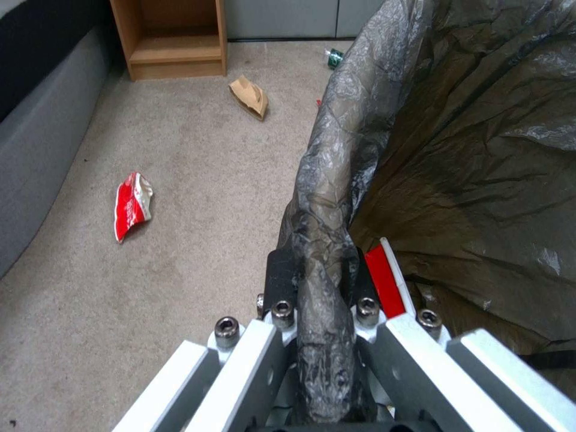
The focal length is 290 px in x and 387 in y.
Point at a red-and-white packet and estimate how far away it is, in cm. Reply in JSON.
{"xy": [135, 192], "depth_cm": 75.6}
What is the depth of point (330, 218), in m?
0.116
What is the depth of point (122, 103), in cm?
109.1
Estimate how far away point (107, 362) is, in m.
0.557
